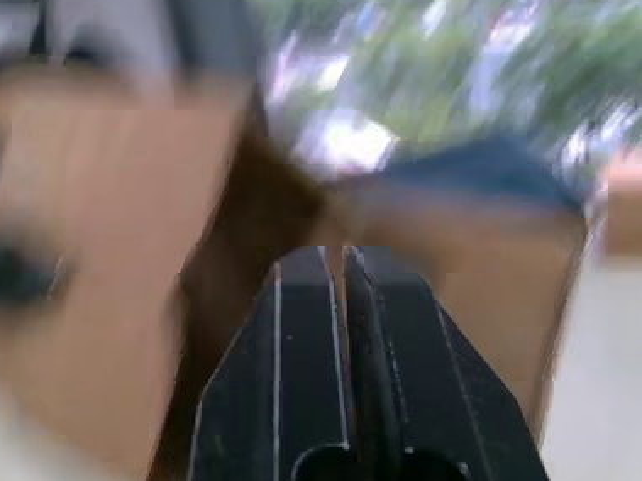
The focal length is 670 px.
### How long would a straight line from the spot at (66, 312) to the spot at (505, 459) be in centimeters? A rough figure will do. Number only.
15

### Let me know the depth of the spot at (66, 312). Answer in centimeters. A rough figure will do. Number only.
18

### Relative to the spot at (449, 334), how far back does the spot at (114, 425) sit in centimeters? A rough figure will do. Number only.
9

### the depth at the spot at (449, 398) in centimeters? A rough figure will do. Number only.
7

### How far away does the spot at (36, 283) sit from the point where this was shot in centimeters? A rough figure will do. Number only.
18

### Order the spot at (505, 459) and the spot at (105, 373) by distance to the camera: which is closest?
spot at (505, 459)

